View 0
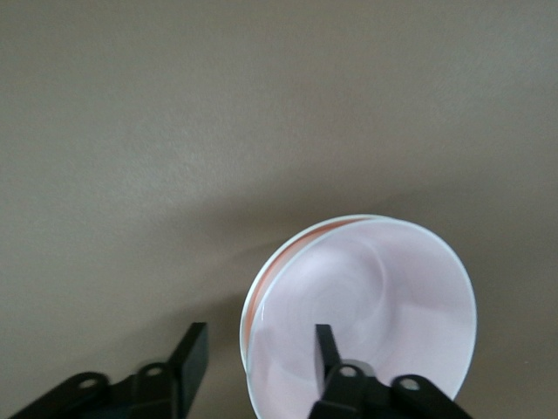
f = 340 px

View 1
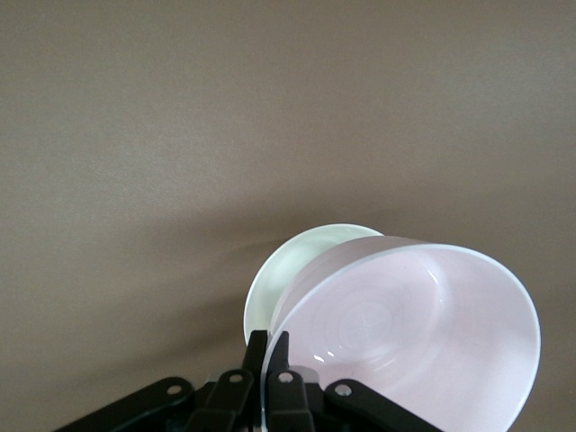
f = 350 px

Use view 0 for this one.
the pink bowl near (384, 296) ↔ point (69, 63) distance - 231 mm
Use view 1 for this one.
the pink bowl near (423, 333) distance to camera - 201 mm
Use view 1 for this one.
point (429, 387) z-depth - 188 mm
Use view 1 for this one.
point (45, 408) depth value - 233 mm
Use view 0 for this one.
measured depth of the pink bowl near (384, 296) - 213 mm
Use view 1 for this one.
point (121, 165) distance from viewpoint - 229 mm
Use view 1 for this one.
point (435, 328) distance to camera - 199 mm
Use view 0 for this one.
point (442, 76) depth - 211 mm
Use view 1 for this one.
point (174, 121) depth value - 234 mm
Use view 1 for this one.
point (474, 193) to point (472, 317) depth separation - 103 mm
